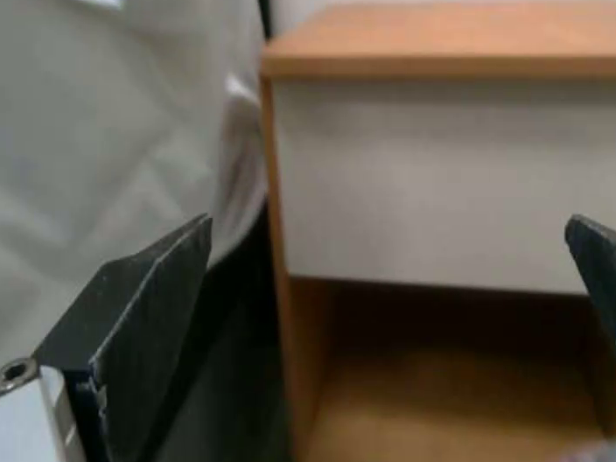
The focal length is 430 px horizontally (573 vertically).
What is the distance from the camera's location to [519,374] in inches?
23.20

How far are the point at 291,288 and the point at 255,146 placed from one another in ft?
0.455

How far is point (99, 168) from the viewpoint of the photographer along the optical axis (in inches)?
7.87

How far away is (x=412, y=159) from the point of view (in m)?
0.351

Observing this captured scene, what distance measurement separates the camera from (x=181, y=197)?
24.7 centimetres

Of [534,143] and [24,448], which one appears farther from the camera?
[534,143]

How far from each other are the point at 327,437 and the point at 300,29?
1.225 ft

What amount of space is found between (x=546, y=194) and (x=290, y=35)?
10.13 inches

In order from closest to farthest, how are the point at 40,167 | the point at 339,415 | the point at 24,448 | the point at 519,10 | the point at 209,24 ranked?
the point at 24,448 < the point at 40,167 < the point at 209,24 < the point at 519,10 < the point at 339,415

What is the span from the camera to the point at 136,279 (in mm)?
93

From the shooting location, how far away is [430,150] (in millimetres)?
345

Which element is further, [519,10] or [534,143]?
[519,10]

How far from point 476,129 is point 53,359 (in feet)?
1.041

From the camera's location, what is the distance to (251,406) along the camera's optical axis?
0.682 m

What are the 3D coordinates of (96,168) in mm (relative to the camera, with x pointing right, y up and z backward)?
(-93, 21, -199)

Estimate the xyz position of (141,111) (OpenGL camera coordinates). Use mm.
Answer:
(-80, 44, -215)

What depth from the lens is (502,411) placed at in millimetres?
547
